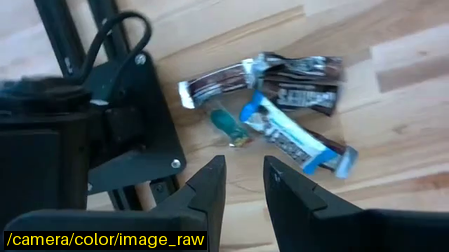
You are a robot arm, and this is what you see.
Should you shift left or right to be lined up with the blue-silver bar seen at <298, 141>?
Right.
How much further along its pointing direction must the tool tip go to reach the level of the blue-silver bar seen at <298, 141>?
9.0 cm.
